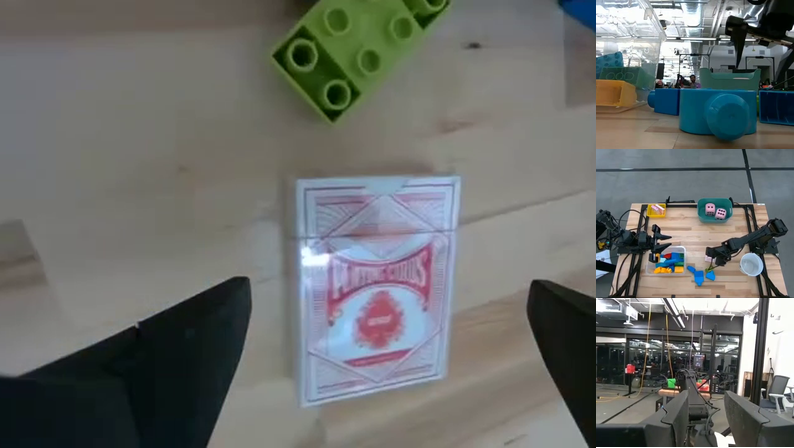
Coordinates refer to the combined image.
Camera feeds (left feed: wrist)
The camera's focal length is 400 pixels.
- Find the left/right offset of the green block located at [354, 45] relative to the tips of the gripper.
- 1.0 centimeters left
- To get the green block located at [354, 45] straight ahead of the gripper, up or down in its camera view?
- Up
- I need the approach-axis distance from the fingertips to the green block located at [354, 45].
- ~5.2 centimeters
